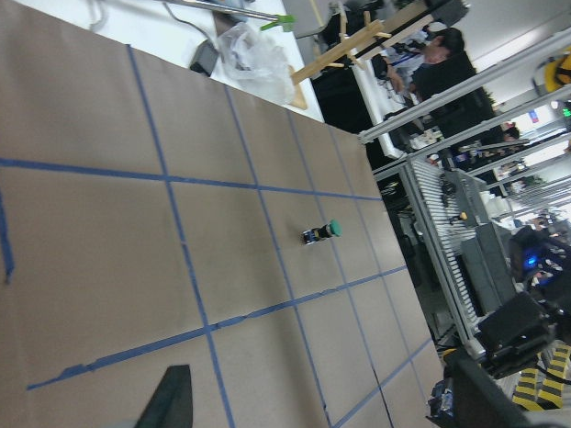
<question>Which would the camera see as farther away: the spot at pixel (296,358) or the spot at pixel (76,222)? Answer in JSON.</question>
<answer>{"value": "spot at pixel (296,358)"}</answer>
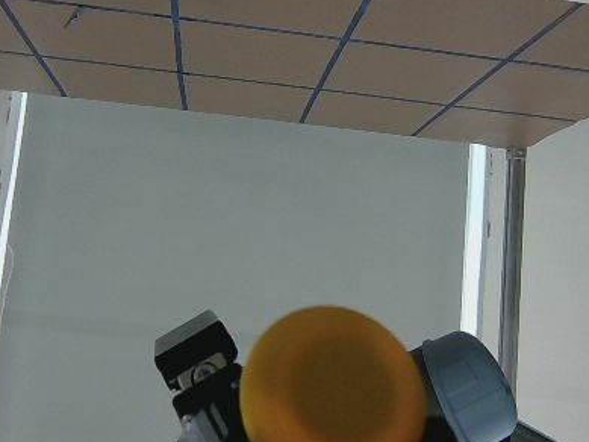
<question>Which would the camera see as farther away: the spot at pixel (285,214) or the spot at pixel (312,111)? Answer in JSON.</question>
<answer>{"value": "spot at pixel (285,214)"}</answer>
